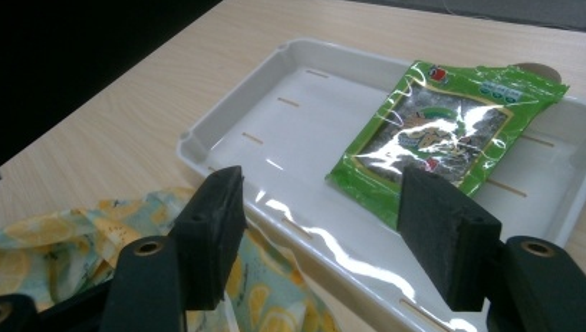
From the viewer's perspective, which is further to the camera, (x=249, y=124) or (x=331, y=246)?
(x=249, y=124)

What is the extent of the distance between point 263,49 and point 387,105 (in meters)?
0.26

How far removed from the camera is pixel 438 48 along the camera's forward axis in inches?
14.56

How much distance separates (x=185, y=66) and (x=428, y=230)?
1.621ft

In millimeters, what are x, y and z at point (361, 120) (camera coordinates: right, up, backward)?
(72, 48, -329)

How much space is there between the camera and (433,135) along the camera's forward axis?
9.99 inches

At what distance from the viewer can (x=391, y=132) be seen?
0.27 m

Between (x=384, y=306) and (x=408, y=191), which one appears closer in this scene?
(x=408, y=191)

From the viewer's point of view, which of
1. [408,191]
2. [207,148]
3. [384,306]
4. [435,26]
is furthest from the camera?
[435,26]

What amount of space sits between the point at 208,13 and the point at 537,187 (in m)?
0.59

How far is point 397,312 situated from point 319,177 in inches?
5.48

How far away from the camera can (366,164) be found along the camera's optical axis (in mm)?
267

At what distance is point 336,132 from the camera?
32.7cm

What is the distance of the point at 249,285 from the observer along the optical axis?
224 millimetres

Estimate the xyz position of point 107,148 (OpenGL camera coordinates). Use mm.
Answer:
(-253, 23, -422)

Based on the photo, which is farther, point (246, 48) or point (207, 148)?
point (246, 48)

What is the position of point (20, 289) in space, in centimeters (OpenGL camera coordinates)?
(-23.3, -10.6, -26.6)

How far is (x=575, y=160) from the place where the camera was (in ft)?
0.79

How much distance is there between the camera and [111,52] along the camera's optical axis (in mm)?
594

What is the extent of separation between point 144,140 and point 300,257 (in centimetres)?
27.7

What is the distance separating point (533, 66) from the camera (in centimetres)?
31.8

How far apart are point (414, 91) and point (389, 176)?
0.271ft

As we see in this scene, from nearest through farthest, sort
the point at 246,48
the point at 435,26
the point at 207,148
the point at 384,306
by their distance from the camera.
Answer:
the point at 384,306
the point at 207,148
the point at 435,26
the point at 246,48
